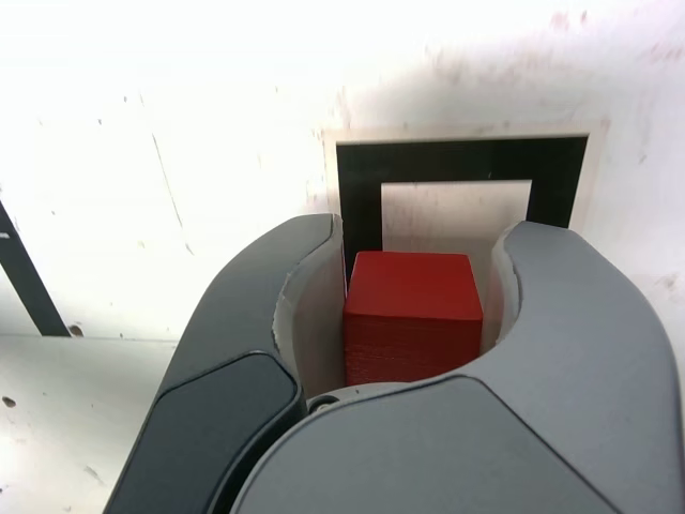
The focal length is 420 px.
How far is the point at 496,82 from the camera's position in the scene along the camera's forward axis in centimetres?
15.3

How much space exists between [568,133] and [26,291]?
0.930 feet

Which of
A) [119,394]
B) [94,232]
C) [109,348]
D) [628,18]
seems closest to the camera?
[628,18]

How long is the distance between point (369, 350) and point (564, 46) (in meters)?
0.124

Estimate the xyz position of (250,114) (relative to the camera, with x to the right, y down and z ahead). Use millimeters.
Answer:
(-36, -58, 169)

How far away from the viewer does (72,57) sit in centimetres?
16.6

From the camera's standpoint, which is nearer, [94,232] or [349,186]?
[349,186]

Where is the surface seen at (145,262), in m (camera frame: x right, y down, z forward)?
(-0.100, 0.003, 0.214)

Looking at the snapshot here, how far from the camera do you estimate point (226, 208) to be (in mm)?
192

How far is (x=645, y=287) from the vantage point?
18.6cm

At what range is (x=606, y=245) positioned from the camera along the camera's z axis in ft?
0.586

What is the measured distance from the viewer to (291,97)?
0.164 metres

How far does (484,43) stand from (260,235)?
0.395 feet

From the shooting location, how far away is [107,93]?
172 mm

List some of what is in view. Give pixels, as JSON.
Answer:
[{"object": "red cube", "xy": [412, 313]}]

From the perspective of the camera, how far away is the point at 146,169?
0.187 meters

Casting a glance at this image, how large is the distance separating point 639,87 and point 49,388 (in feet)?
1.175

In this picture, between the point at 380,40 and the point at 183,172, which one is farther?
the point at 183,172
